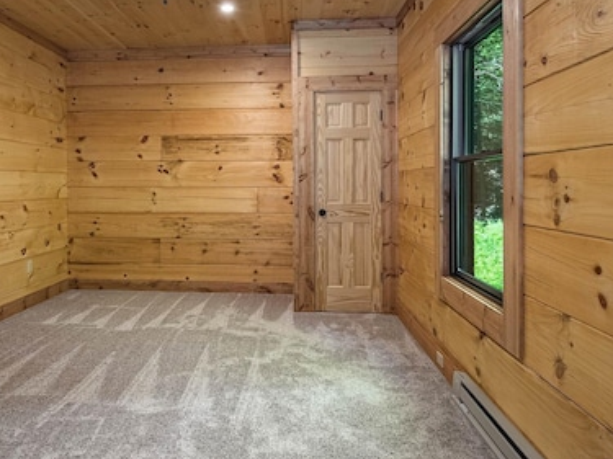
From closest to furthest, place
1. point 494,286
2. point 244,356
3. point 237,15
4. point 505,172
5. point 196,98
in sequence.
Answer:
point 505,172 < point 494,286 < point 244,356 < point 237,15 < point 196,98

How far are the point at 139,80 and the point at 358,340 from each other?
3.42 meters

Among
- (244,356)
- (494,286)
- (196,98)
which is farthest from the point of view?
(196,98)

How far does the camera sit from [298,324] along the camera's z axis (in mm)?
3671

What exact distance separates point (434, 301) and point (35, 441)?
7.78 ft

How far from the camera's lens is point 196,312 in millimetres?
3860

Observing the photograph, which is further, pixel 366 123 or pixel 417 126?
pixel 366 123

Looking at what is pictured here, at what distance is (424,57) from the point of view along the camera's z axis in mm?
3173

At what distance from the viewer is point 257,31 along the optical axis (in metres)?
4.08

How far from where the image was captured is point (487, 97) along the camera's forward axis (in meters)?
2.62

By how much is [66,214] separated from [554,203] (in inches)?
175

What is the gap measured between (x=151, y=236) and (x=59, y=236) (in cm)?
97

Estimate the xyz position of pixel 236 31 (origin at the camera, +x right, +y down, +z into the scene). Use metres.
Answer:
(-0.69, -1.91, 4.06)

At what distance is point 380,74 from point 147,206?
2.68 meters

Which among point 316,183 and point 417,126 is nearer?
point 417,126

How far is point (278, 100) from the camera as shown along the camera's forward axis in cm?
454

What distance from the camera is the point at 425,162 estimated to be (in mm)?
3167

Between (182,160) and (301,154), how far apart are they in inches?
56.6

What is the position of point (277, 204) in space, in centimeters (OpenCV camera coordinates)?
(-34, -27, 465)

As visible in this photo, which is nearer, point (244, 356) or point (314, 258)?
point (244, 356)

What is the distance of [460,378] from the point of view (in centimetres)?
247

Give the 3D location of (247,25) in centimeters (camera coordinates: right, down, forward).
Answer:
(-56, -189, 391)

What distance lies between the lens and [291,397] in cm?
240
